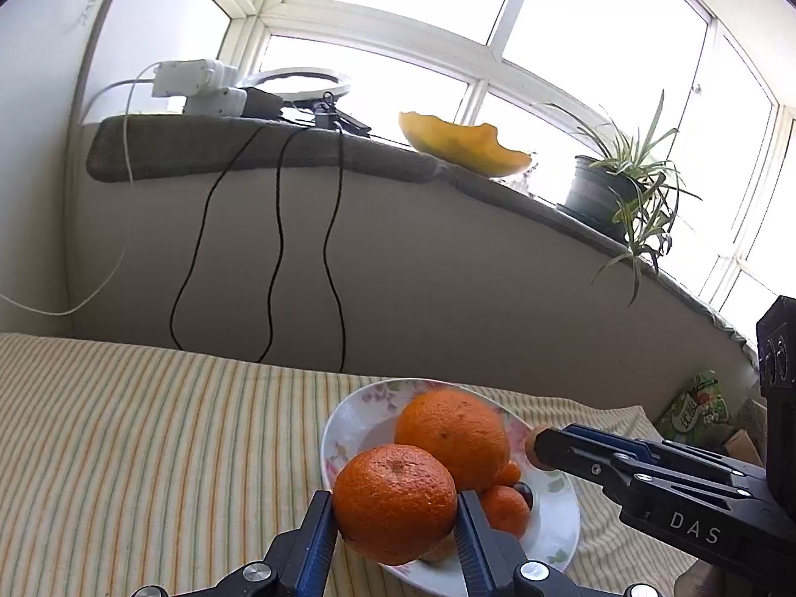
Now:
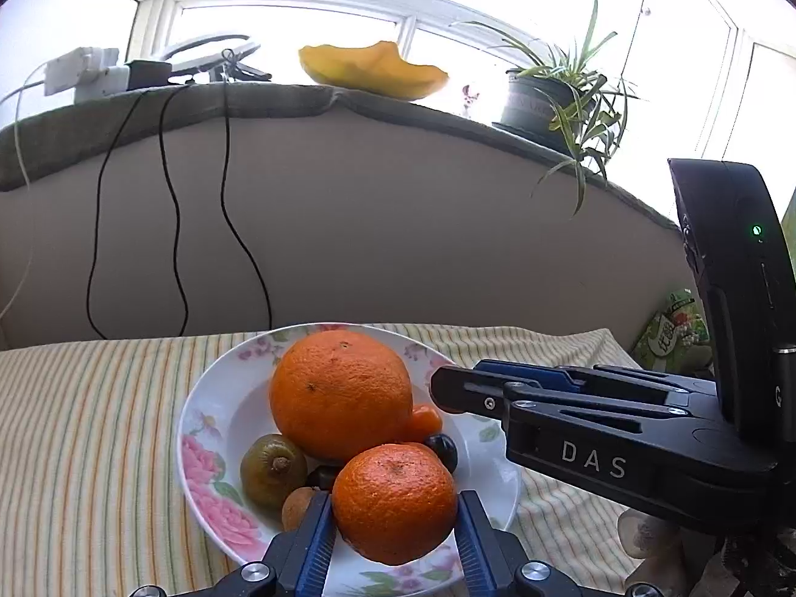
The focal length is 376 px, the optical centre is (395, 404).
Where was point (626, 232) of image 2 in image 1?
[663, 316]
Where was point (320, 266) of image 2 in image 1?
[398, 320]
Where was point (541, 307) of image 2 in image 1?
[581, 379]
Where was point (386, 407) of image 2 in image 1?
[498, 457]
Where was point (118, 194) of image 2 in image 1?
[225, 216]
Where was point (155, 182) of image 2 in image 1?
[264, 214]
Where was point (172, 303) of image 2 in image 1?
[259, 330]
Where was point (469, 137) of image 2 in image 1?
[546, 223]
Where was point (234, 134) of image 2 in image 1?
[345, 185]
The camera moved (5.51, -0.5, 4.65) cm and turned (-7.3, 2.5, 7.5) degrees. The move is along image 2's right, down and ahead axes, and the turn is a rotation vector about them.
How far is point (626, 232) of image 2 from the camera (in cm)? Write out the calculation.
Match in image 1: (663, 316)
Lens distortion: too large to triangulate
Depth by eye ≈ 48.9 cm
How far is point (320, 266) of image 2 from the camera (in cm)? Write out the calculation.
Match in image 1: (398, 320)
Lens distortion: too large to triangulate
Depth by eye ≈ 41.8 cm
